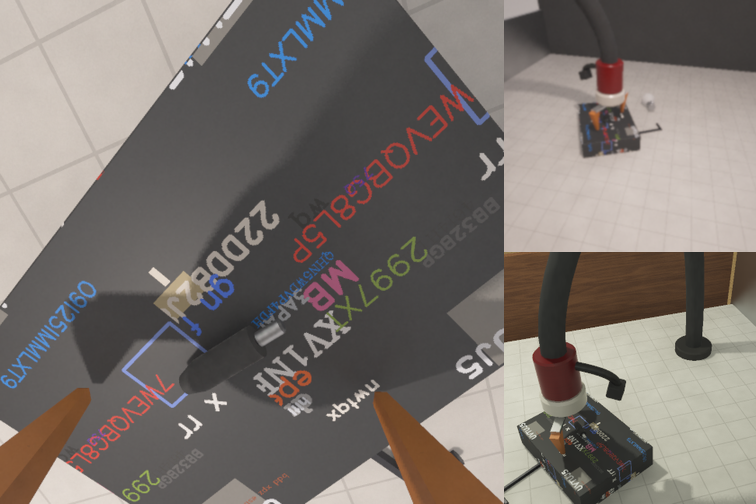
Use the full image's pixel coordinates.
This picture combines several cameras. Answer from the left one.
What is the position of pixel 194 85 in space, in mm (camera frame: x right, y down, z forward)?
(-17, -49, 93)

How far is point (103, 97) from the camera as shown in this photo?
0.138m

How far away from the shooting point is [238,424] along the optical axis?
0.423 feet

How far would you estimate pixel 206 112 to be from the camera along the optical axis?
95 mm

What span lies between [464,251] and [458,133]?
3.8 cm

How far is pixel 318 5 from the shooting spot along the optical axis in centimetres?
8.6

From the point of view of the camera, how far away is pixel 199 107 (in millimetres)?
94

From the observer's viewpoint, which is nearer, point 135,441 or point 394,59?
point 394,59

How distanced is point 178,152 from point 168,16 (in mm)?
72

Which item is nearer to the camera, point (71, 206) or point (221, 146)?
point (221, 146)

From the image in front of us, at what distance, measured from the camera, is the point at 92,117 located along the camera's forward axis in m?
0.140

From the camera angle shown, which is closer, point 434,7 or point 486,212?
point 486,212

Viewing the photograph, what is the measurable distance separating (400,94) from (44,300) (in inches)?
5.36

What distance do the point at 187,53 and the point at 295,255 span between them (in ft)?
0.318

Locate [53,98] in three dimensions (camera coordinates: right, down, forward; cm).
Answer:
(-8.7, -6.7, 13.9)

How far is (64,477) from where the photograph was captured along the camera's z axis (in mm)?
206

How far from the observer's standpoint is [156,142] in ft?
0.320

